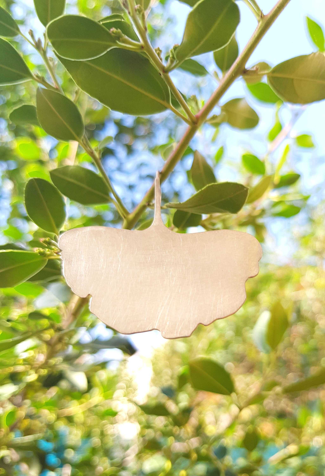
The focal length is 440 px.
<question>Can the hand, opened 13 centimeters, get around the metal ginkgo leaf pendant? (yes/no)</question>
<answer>yes</answer>
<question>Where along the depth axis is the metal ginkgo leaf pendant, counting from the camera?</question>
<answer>13.9 centimeters</answer>
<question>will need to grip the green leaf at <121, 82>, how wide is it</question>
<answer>2.0 centimeters</answer>
